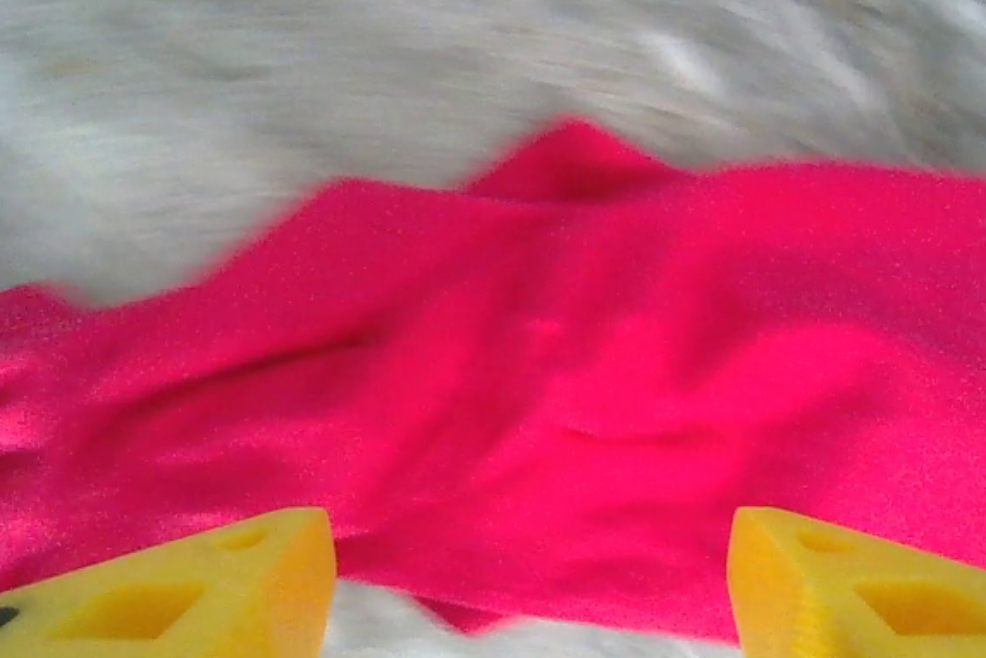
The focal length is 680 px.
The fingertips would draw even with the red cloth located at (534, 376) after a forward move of 3.6 inches.
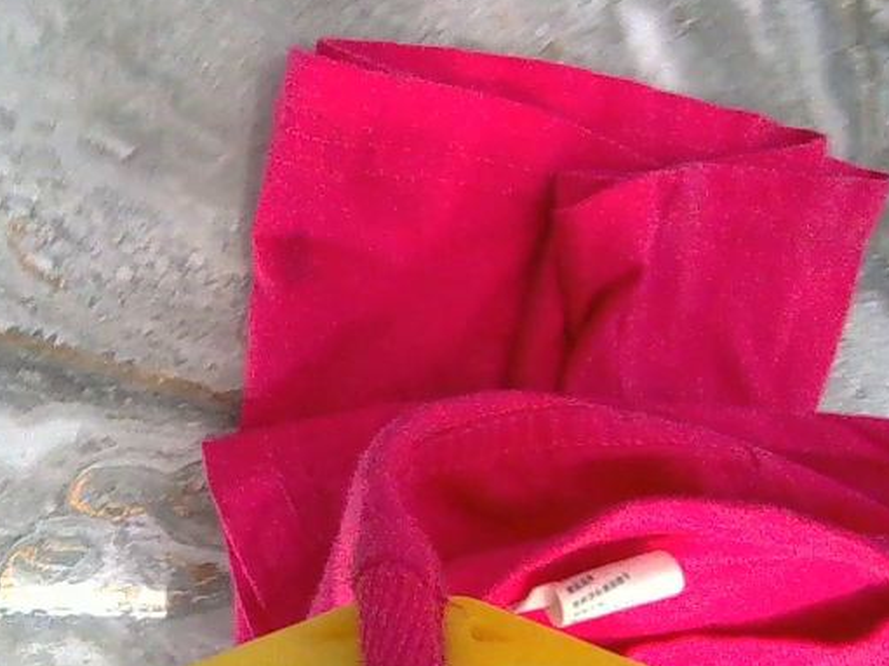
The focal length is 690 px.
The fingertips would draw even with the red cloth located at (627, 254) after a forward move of 4.9 inches.
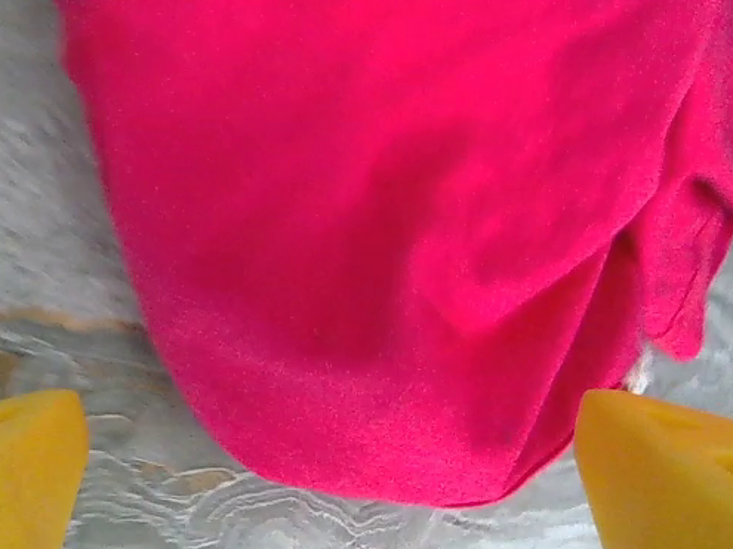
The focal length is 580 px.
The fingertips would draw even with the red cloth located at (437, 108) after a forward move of 2.9 inches.
